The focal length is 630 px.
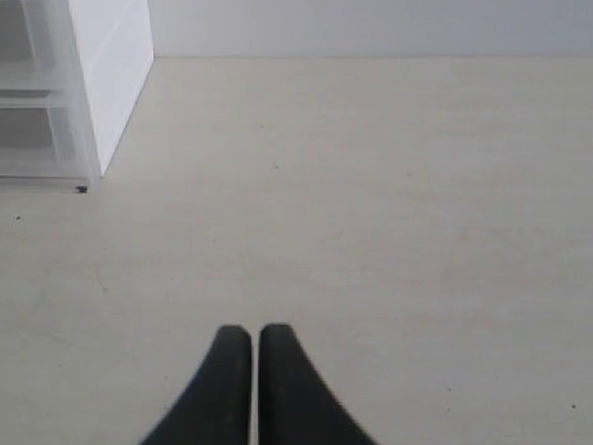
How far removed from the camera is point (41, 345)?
13.83 inches

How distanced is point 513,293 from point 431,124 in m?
0.210

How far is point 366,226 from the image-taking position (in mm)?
439

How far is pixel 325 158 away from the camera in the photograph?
0.511 m

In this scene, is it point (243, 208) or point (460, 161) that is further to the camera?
point (460, 161)

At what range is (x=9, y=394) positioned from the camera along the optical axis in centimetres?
32.5

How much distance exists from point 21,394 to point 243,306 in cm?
12.7

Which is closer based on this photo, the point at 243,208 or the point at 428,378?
the point at 428,378

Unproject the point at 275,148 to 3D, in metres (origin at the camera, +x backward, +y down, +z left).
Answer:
(-0.521, -0.061, 0.018)

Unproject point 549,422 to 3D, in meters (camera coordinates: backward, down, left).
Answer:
(-0.319, 0.096, -0.121)

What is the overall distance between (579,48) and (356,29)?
0.226 m

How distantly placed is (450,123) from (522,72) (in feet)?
0.448

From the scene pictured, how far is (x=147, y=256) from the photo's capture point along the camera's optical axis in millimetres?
412

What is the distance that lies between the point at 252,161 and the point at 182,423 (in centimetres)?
42.9

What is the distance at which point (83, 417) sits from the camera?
315mm

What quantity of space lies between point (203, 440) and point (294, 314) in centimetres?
29.5

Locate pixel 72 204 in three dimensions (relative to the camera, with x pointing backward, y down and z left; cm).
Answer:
(-45.6, -1.3, 16.3)

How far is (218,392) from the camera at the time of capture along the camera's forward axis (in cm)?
9.1

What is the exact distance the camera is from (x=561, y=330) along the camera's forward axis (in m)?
0.367

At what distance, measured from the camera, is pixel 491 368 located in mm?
344

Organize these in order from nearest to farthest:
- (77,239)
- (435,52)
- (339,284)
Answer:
(339,284) < (77,239) < (435,52)

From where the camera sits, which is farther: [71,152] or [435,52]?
[435,52]

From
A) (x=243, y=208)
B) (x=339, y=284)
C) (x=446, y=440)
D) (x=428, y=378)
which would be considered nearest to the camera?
(x=446, y=440)
